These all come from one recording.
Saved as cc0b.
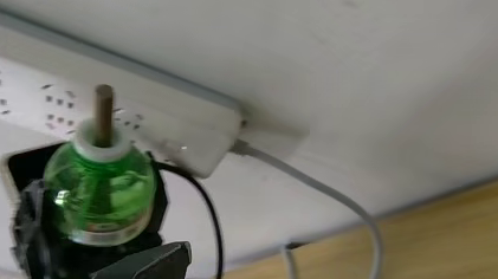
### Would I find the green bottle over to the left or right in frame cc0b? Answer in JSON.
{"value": "left"}

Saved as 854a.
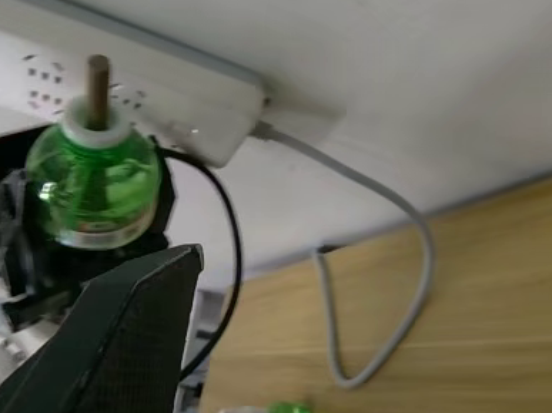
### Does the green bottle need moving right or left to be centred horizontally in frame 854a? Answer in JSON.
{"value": "right"}

